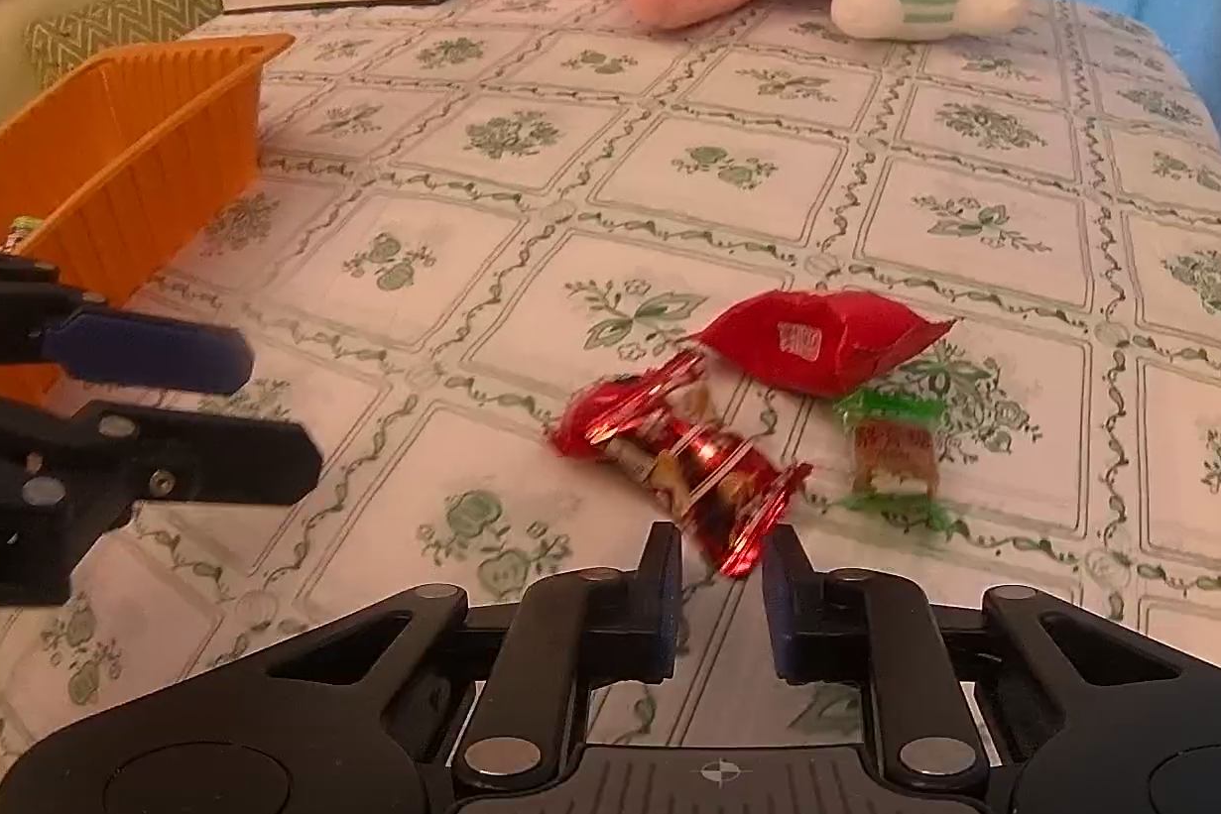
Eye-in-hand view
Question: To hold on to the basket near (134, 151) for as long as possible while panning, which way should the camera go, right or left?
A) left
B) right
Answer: A

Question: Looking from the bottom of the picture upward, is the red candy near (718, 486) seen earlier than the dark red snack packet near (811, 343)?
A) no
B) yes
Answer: B

